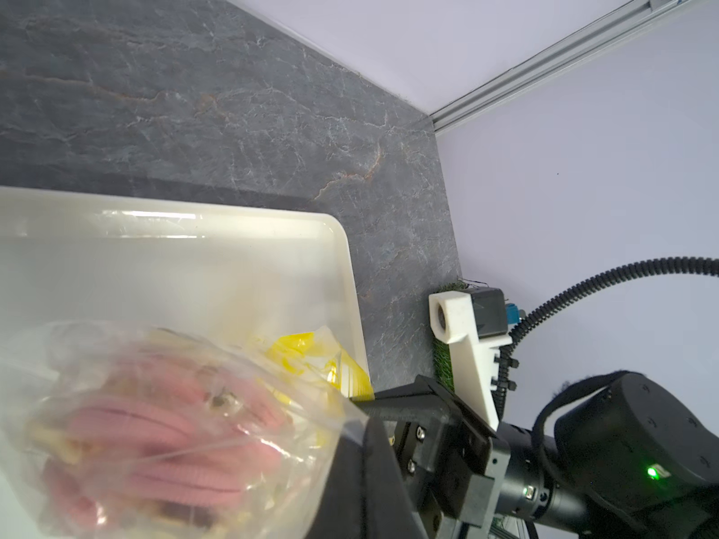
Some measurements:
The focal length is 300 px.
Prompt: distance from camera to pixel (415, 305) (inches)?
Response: 18.4 inches

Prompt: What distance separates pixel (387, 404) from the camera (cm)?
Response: 18.6 centimeters

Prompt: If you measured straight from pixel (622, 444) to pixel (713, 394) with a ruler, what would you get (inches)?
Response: 20.1 inches

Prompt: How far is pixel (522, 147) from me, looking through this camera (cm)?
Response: 57.8 centimeters

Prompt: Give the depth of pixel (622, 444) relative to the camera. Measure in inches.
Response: 6.2 inches

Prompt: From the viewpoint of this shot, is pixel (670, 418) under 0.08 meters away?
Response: no

